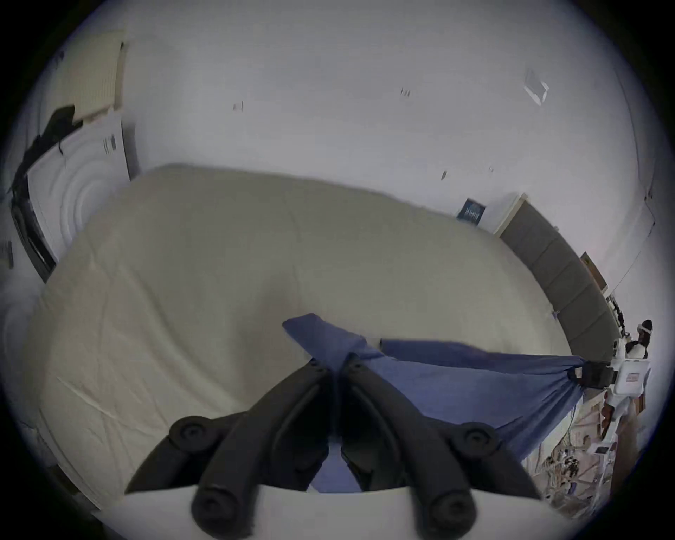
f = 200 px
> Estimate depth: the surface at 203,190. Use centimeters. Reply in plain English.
The surface at 203,190 sits 53.2cm from the camera.
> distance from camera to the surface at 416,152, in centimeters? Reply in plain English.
From the viewpoint of this photo, the surface at 416,152 is 74.5cm away.
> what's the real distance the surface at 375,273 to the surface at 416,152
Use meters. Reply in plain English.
The surface at 375,273 and the surface at 416,152 are 0.659m apart.
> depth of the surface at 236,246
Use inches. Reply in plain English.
In this image, the depth of the surface at 236,246 is roughly 16.1in.
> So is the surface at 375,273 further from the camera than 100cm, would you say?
No
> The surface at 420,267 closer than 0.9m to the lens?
Yes
